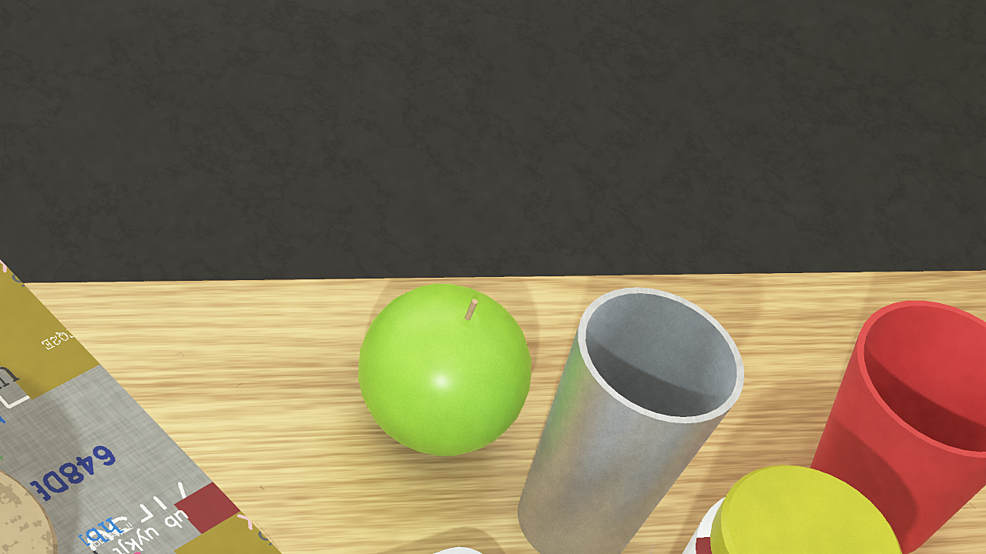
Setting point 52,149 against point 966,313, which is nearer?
point 966,313

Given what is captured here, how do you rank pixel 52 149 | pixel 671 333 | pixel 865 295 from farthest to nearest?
pixel 52 149, pixel 865 295, pixel 671 333

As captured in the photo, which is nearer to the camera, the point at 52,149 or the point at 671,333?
the point at 671,333

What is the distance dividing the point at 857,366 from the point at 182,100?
1567 millimetres

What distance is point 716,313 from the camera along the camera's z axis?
1.16m

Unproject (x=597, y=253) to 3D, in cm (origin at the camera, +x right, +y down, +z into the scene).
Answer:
(10.5, -2.4, 254.8)

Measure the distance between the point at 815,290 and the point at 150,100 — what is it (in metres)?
1.42

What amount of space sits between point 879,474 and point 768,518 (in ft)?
0.44

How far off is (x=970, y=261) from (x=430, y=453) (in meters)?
1.76

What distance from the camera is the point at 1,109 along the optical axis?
243.6 cm

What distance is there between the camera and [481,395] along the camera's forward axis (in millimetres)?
1007

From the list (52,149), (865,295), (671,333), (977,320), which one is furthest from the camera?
(52,149)

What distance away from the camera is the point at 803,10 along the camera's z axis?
2.92 metres

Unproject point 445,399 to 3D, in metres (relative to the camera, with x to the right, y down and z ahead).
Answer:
(-0.019, 0.048, 1.004)

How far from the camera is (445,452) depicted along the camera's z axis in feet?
3.36

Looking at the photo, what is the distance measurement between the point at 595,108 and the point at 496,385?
1705mm

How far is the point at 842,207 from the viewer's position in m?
2.71

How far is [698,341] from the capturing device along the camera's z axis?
997mm

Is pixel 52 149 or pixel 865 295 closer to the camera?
pixel 865 295

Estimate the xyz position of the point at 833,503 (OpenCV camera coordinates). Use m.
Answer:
(0.125, 0.083, 0.936)

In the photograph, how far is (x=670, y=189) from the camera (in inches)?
104.13

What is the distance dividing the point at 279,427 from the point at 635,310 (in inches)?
6.12

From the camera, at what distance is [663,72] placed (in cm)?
277.0
